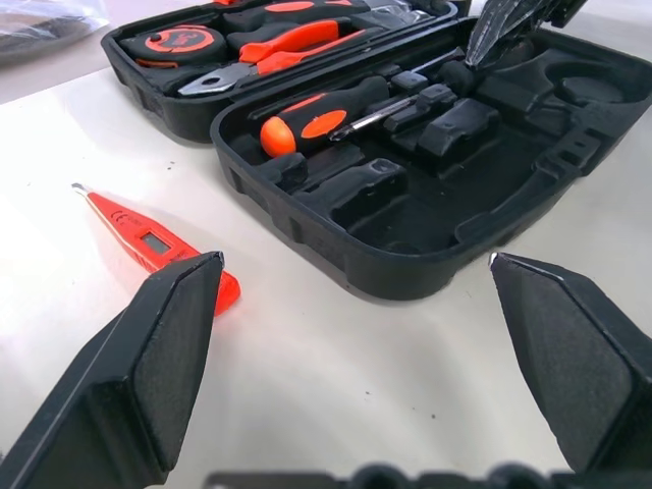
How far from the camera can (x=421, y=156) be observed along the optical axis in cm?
20.1

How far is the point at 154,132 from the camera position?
0.803 ft

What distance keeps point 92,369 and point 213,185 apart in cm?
16.0

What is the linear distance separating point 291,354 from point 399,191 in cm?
9.0

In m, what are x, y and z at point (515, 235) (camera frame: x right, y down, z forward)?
(0.084, -0.005, 0.176)

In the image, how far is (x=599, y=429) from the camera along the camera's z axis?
6.4 centimetres

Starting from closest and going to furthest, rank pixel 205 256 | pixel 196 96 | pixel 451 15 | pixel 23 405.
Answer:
pixel 205 256, pixel 23 405, pixel 196 96, pixel 451 15

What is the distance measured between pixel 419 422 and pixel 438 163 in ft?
0.40

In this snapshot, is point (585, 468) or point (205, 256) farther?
point (205, 256)

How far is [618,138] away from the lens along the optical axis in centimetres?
18.4

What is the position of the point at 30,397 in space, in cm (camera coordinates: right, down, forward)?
(-9.7, 5.0, 13.1)

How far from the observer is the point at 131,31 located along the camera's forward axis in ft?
0.92

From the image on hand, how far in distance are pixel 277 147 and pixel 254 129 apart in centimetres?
2.2

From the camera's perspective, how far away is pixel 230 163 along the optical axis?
0.18 m

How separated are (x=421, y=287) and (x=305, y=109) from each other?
113 mm

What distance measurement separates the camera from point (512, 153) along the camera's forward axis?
211 millimetres

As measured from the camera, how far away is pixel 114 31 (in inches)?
10.77

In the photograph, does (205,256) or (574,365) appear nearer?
(574,365)

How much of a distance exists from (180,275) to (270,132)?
0.436 ft

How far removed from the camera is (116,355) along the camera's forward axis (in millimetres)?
60

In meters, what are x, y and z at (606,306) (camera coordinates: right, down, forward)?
(0.049, 0.010, 0.069)

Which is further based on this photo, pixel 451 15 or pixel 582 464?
pixel 451 15

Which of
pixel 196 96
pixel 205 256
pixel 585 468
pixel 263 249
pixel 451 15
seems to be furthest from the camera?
pixel 451 15
